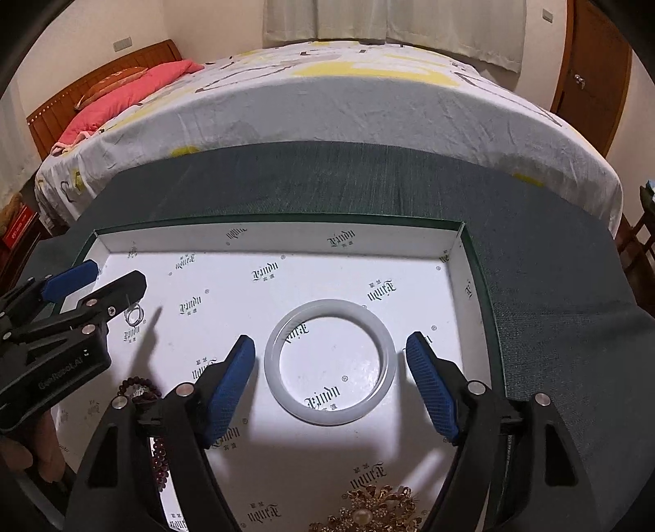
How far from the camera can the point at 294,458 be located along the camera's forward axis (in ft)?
0.329

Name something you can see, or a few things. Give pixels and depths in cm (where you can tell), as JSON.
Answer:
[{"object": "gold brooch", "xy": [368, 509]}, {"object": "dark green worktop", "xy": [327, 180], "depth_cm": 24.9}, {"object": "pink pillow", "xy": [131, 94]}, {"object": "bed", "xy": [327, 90], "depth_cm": 26.7}, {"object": "white bangle", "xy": [329, 361]}]

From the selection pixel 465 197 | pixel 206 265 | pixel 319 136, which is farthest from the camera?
pixel 319 136

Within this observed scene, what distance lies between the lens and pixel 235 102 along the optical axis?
0.296 m

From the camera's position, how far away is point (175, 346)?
5.36 inches

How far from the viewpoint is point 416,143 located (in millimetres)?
286

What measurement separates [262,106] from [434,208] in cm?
27.8

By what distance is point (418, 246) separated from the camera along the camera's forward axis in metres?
0.156

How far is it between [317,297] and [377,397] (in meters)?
0.069

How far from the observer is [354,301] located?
14.9 centimetres

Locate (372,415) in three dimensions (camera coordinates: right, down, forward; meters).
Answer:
(0.021, 0.072, 0.112)

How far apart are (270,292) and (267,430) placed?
0.274 feet

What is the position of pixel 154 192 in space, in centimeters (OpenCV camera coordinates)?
(-25.4, -11.8, 28.1)

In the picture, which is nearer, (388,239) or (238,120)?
(388,239)

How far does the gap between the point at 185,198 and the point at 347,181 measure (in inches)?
7.58

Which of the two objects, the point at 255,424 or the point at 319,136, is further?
the point at 319,136

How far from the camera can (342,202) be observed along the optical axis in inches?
8.94

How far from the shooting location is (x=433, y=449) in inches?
3.84
